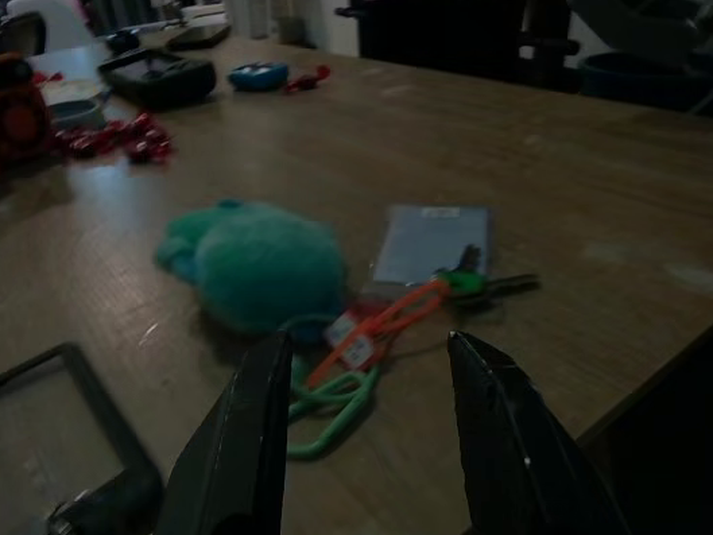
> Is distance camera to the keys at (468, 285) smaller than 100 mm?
No.
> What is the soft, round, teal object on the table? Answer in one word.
Plush
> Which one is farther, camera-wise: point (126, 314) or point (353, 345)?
point (126, 314)
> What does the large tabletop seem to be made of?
The tabletop seems to be made of wood.
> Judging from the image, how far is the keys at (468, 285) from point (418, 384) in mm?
63
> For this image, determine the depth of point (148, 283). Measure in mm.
293
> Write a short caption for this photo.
Gripper above a cluttered table
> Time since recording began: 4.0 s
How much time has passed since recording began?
4.0 s have passed since recording began.
